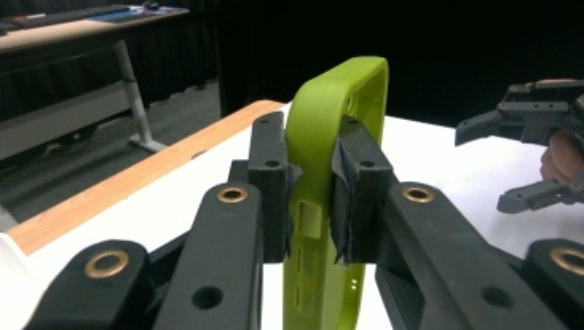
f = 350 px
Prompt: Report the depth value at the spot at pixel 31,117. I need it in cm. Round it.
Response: It's roughly 149 cm from the lens.

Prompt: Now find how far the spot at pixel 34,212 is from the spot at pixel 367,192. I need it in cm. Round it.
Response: Just about 181 cm.

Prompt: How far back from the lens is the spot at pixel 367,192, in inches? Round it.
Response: Around 3 in.

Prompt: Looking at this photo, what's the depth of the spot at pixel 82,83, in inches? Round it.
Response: About 74 in from the camera.

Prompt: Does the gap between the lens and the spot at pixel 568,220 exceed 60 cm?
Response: Nope.

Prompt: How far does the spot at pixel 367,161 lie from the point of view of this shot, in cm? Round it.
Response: Its depth is about 9 cm.

